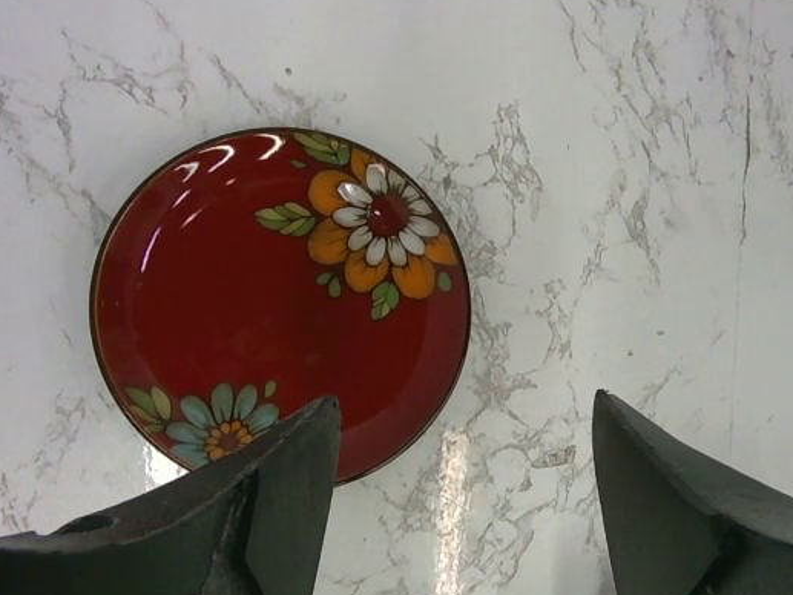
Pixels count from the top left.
With the gripper as reference, the dark red flowered plate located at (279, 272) sits to the left.
The fingertips would draw level with the dark red flowered plate after a forward move of 11.4 centimetres.
